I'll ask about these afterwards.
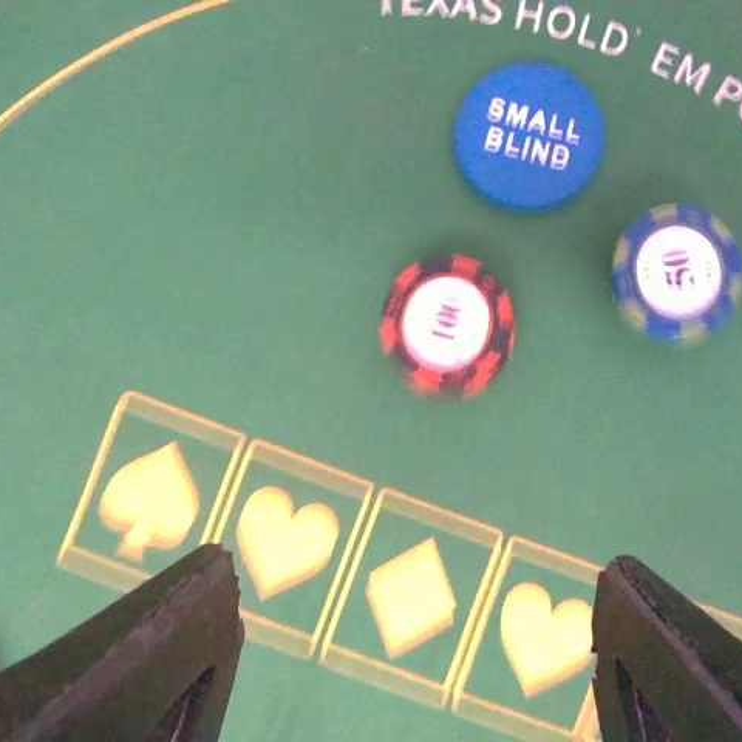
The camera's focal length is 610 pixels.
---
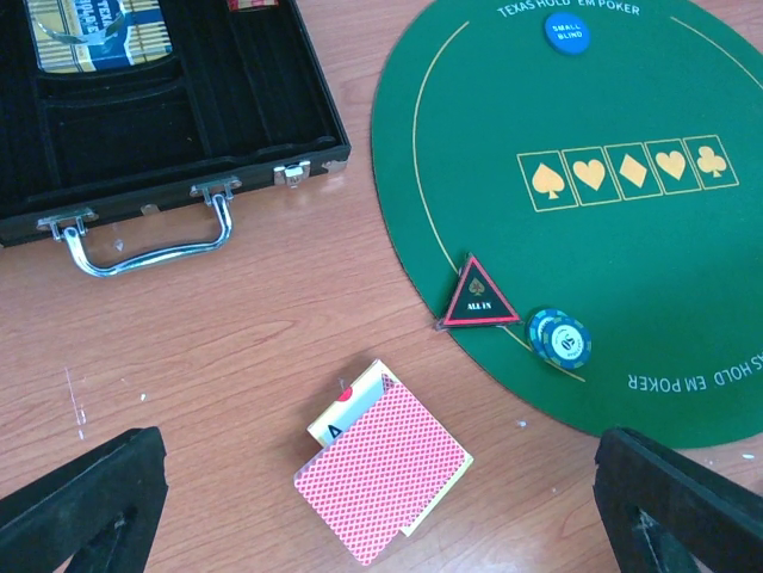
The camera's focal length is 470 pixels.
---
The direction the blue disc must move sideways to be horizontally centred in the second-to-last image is left.
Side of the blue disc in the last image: right.
